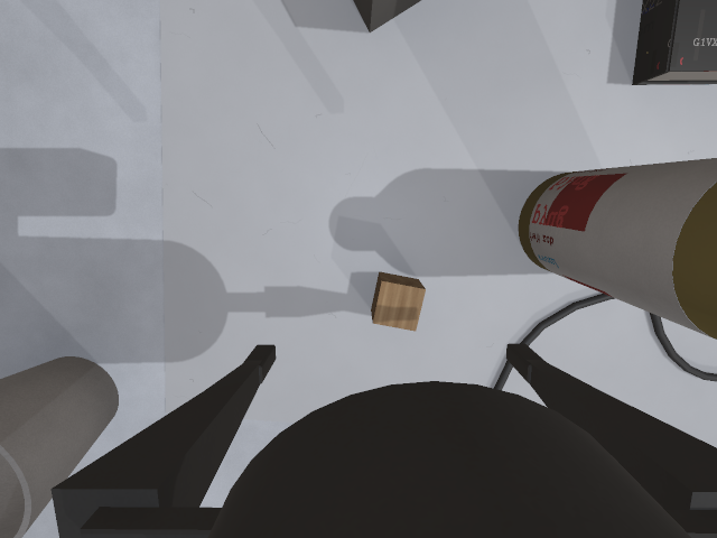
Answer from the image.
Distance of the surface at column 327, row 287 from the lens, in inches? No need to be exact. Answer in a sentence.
The estimated depth of the surface at column 327, row 287 from the camera is 9 in.
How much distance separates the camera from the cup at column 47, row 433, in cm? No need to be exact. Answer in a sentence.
The depth of the cup at column 47, row 433 is 19 cm.
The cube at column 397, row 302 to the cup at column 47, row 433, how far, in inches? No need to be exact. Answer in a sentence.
The actual distance between the cube at column 397, row 302 and the cup at column 47, row 433 is close to 7 in.
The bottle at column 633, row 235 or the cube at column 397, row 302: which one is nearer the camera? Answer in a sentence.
Depth-wise, of the bottle at column 633, row 235 and the cube at column 397, row 302, the nearer is the bottle.
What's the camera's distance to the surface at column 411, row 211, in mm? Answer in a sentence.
The z-distance from the camera to the surface at column 411, row 211 is 227 mm.
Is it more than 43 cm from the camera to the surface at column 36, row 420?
Nope.
